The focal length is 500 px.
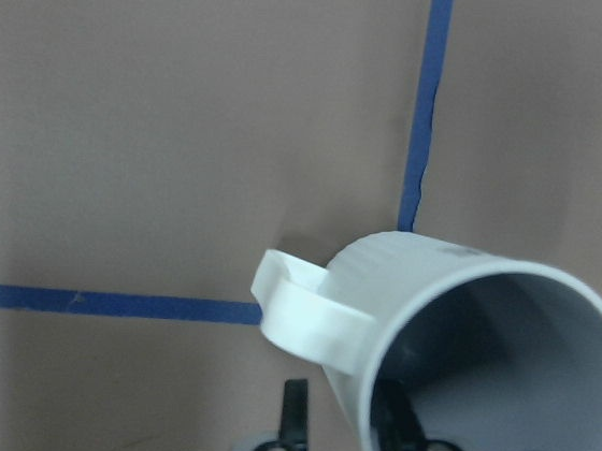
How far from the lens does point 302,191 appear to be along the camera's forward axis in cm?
22.0

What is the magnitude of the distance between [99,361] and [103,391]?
0.54 inches

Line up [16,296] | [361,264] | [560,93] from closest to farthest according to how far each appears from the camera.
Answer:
1. [361,264]
2. [16,296]
3. [560,93]

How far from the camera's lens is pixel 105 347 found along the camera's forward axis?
0.703ft

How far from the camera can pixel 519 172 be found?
234 mm

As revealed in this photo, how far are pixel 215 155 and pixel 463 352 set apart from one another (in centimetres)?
13.7

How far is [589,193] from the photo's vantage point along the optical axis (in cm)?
24.1

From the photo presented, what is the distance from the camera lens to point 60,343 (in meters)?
0.211

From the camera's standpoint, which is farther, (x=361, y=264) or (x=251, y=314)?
(x=251, y=314)

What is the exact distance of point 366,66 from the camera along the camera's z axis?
218 mm

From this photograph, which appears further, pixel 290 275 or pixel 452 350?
pixel 452 350

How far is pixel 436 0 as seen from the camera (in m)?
0.219

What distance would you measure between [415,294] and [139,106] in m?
0.139

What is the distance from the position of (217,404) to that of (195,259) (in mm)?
67

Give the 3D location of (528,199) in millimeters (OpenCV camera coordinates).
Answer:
(108, -12, 236)

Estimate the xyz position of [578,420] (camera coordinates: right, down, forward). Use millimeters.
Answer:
(88, 62, 156)

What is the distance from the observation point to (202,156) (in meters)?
0.212

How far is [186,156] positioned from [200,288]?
5.7cm

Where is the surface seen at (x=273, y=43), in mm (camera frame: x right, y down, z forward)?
(-12, -77, 211)

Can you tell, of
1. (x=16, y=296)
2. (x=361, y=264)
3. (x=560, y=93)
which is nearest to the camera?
(x=361, y=264)

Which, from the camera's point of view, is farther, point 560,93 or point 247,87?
point 560,93

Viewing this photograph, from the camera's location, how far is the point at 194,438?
0.737 ft

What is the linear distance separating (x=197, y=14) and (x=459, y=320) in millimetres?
172
